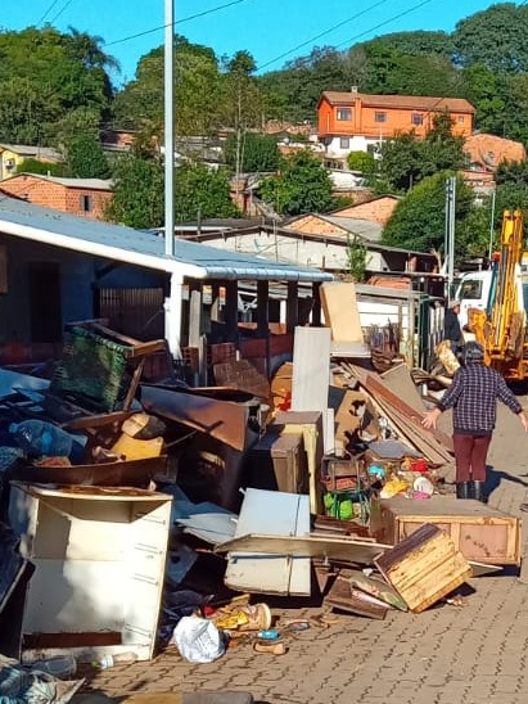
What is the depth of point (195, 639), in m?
6.80
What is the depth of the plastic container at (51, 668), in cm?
629.7
